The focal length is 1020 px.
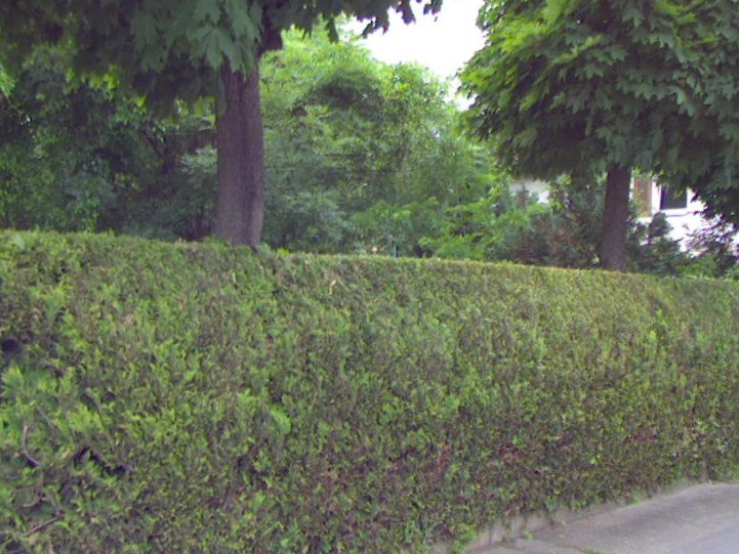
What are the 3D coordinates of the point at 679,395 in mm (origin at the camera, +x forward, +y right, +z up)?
(7899, 2182, -836)

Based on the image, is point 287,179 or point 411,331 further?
point 287,179

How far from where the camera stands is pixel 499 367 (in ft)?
19.5

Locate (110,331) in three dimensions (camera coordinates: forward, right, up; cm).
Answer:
(376, -98, -20)

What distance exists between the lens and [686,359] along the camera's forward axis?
26.2 feet

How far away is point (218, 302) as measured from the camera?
4.27 metres

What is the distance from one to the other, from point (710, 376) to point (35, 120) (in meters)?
8.33

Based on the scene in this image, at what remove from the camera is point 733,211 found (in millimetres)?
12288

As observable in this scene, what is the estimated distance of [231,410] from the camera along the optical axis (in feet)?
13.8

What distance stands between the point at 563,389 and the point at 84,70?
134 inches

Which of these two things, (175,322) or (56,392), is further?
(175,322)

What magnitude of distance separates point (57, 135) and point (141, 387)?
8.80m

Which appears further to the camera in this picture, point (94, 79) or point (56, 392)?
point (94, 79)

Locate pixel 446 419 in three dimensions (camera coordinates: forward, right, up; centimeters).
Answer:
(554, 39, -73)

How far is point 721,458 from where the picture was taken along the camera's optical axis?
355 inches

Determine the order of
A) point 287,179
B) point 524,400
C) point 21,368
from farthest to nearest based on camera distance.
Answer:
point 287,179
point 524,400
point 21,368

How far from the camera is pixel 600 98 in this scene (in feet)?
24.5

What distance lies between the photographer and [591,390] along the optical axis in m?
6.80

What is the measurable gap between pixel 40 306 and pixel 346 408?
1773mm

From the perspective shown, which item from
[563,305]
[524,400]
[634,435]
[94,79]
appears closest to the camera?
[94,79]

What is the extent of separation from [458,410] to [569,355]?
4.14 feet

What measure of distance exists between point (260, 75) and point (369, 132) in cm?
771

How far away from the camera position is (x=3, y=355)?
3581 mm
